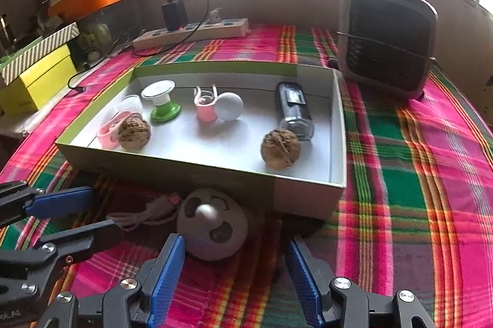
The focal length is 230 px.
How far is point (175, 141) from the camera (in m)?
0.197
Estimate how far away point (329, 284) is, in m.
0.076
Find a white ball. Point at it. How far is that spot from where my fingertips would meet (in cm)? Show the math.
Where the fingertips would meet: at (234, 244), depth ≈ 12.9 cm
White ball: at (229, 106), depth ≈ 19.1 cm
Forward = object depth - fingertip depth = 19.1 - 12.9 = 6.2 cm
Right of the fingertips ≈ -0.4 cm
Down from the fingertips ≈ -10.0 cm
Straight-line distance = sqrt(forward^2 + right^2 + down^2) = sqrt(6.2^2 + (-0.4)^2 + (-10.0)^2) = 11.8 cm
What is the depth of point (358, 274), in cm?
11.1
